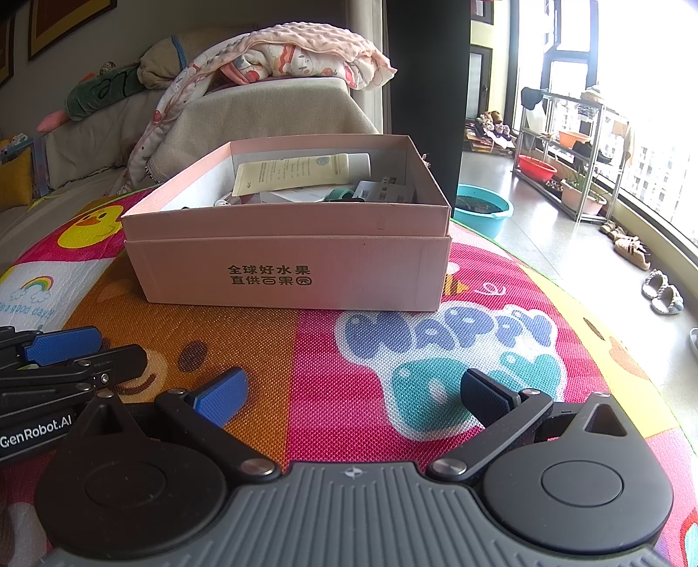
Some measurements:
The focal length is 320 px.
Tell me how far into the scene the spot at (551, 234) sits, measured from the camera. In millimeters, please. 1486 mm
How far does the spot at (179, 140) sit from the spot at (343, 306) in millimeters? 405 mm
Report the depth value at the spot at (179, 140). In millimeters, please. 398 mm
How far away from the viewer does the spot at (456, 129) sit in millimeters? 902 mm
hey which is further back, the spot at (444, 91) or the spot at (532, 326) the spot at (444, 91)
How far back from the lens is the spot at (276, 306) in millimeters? 194 mm
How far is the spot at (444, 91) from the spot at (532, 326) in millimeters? 895 mm
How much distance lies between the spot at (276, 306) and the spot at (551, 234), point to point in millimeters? 1730 mm
